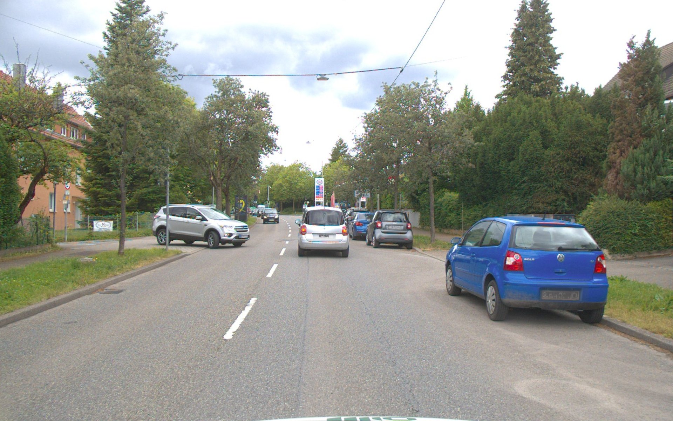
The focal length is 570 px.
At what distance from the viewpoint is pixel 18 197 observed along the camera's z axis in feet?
54.4

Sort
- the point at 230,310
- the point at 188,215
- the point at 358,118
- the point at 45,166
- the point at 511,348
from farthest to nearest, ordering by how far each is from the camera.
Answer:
the point at 358,118 → the point at 188,215 → the point at 45,166 → the point at 230,310 → the point at 511,348

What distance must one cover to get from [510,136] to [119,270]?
17.2 metres

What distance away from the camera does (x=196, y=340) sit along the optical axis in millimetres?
6676

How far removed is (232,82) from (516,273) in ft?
114

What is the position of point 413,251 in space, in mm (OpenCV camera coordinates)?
(2700, 1598, 21362)

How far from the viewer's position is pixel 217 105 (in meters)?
38.5

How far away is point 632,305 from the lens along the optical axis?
28.7 feet

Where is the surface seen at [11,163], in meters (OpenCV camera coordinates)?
(-9.34, -1.18, 15.99)

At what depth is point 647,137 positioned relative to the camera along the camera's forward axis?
56.9 ft

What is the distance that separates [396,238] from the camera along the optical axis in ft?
76.7

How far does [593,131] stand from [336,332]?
1902 cm

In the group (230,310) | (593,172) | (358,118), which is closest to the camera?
(230,310)

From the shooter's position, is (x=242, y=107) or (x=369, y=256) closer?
(x=369, y=256)

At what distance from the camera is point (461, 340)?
6743mm

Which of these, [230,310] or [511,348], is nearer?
[511,348]

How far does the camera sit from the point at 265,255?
731 inches

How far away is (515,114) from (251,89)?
24.0 m

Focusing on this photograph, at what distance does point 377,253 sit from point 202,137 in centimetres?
2669

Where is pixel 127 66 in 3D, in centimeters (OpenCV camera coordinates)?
(-639, -397, 1682)

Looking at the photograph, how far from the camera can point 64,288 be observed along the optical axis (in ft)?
34.2

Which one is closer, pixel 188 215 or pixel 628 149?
pixel 628 149

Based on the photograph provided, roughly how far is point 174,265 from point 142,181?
23385 millimetres
